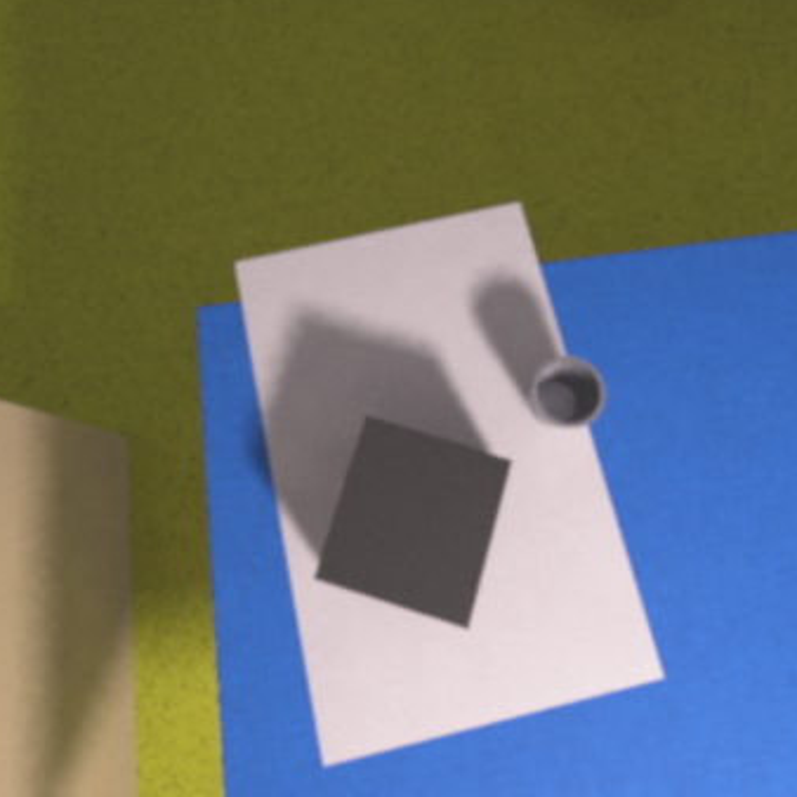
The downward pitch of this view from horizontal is 80 deg.
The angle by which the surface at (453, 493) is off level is 0 deg.
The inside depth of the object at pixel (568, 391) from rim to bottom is 49mm.
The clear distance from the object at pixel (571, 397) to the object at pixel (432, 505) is 44mm.
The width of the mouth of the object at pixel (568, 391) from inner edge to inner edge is 49mm.
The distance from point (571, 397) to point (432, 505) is 165mm.
